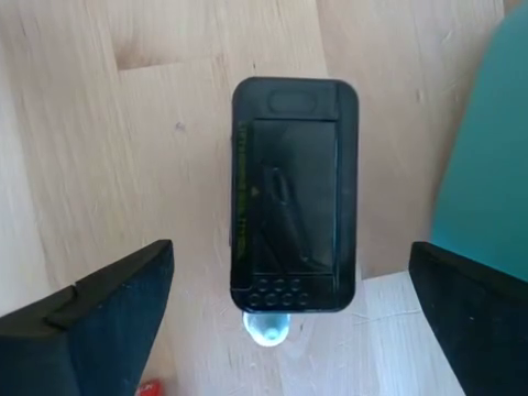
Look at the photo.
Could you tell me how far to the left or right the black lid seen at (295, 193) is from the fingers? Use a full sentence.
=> The left/right displacement of the black lid seen at (295, 193) relative to the tool tip is 0.3 cm to the left.
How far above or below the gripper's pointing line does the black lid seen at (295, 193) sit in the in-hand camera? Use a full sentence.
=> In the wrist camera image, the vertical offset of the black lid seen at (295, 193) from the gripper's pointing line is 2.8 cm up.
